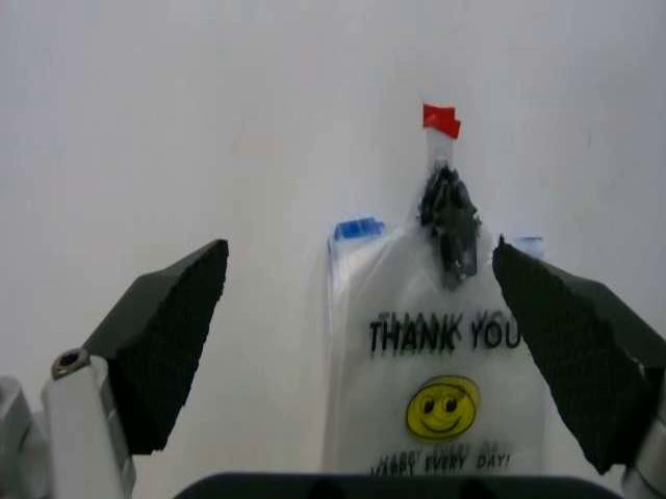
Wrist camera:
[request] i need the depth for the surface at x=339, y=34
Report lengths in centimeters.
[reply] Somewhere near 43.8 centimeters.
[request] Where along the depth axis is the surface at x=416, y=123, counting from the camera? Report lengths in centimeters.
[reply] The depth is 46.9 centimeters.
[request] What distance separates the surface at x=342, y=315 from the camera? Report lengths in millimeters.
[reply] Maybe 403 millimeters.
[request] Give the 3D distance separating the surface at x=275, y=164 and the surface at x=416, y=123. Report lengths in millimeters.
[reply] Roughly 201 millimeters.
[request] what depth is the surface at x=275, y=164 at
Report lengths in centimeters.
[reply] The depth is 43.2 centimeters.
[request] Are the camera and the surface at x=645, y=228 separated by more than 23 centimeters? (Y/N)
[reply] Y
